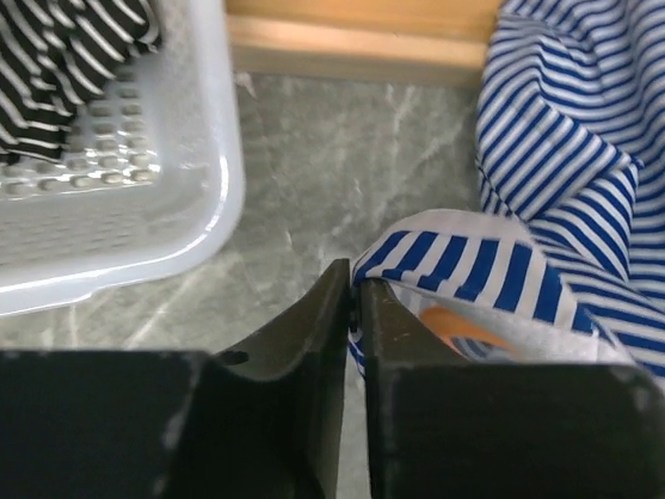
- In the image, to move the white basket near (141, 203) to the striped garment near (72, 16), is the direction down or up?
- Up
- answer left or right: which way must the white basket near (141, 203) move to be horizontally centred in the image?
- Right
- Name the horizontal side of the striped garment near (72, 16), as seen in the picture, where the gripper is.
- Right
